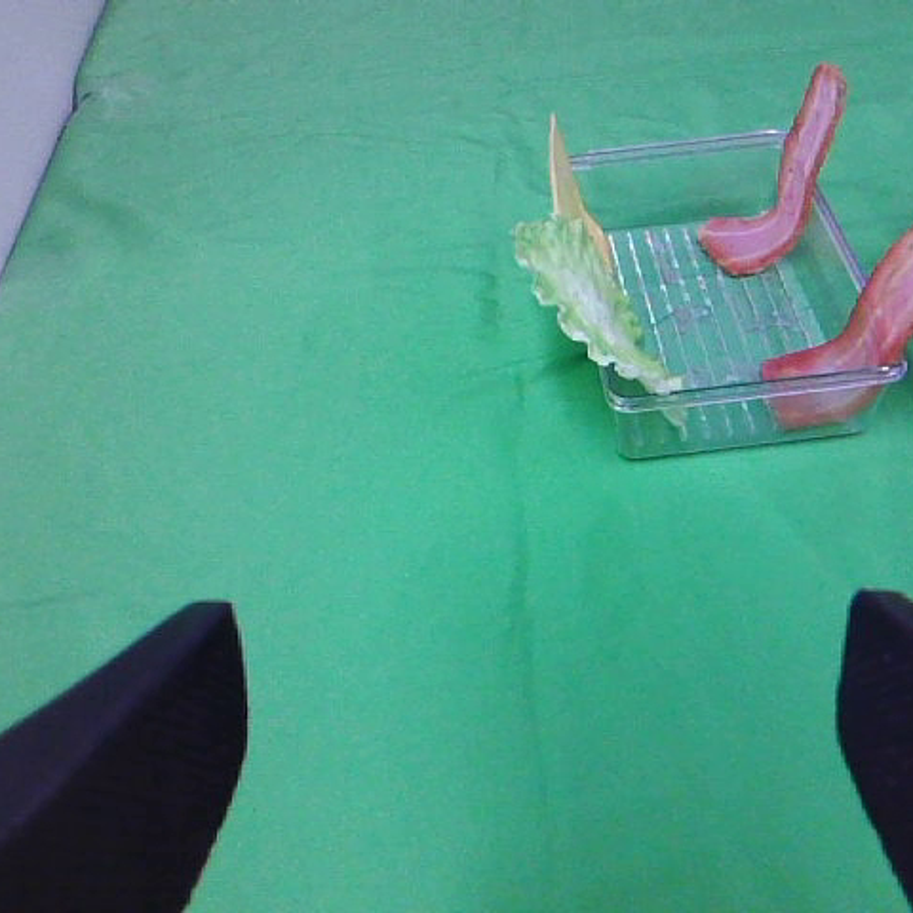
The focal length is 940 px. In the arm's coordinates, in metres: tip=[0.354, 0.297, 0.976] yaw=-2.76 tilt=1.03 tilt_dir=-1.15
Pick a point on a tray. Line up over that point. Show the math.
Tray: pixel (733, 409)
Spot straight below the gripper: below the picture
Gap right in the picture: about 0.081 m
Gap up in the picture: about 0.216 m
Picture right, in the arm's axes = (cos(yaw), sin(yaw)) = (cos(-2.76), sin(-2.76)) = (-0.928, -0.372)
Picture up, in the arm's axes = (-sin(yaw), cos(yaw)) = (0.372, -0.928)
Move = gap right * picture right + gap up * picture up = 0.081 * (-0.928, -0.372) + 0.216 * (0.372, -0.928) = (0.005, -0.231) m
Goal = tip + move = (0.354, 0.297) + (0.005, -0.231) = (0.359, 0.066) m
Length of the move = sqrt(0.005^2 + (-0.231)^2) = 0.231 m
Lined up already (within 0.02 m)? 0.231 >= 0.02, so no
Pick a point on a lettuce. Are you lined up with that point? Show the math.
Lettuce: pixel (581, 305)
Spot straight below the gripper: below the picture
Gap right in the picture: about 0.013 m
Gap up in the picture: about 0.248 m
Picture right, in the arm's axes = (cos(yaw), sin(yaw)) = (cos(-2.76), sin(-2.76)) = (-0.928, -0.372)
Picture up, in the arm's axes = (-sin(yaw), cos(yaw)) = (0.372, -0.928)
Move = gap right * picture right + gap up * picture up = 0.013 * (-0.928, -0.372) + 0.248 * (0.372, -0.928) = (0.080, -0.235) m
Goal = tip + move = (0.354, 0.297) + (0.080, -0.235) = (0.434, 0.062) m
Length of the move = sqrt(0.080^2 + (-0.235)^2) = 0.248 m
Lined up (within 0.02 m)? 0.248 >= 0.02, so no
